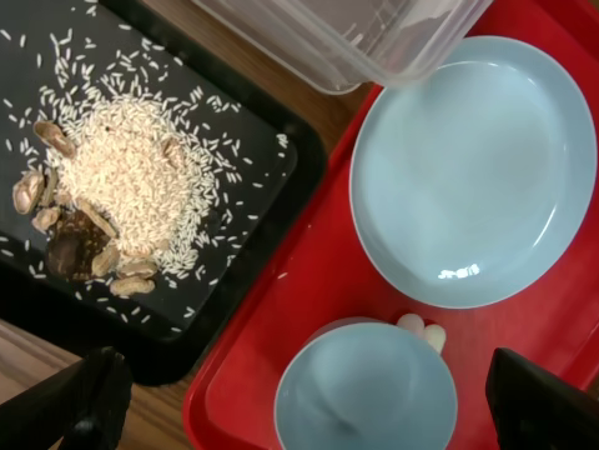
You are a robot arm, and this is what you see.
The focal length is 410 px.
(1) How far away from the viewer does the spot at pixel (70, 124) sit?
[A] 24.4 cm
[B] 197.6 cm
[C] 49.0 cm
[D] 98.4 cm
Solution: A
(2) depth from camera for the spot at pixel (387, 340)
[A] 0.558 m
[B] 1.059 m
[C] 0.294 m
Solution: C
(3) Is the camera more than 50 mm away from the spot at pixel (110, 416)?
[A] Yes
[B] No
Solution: A
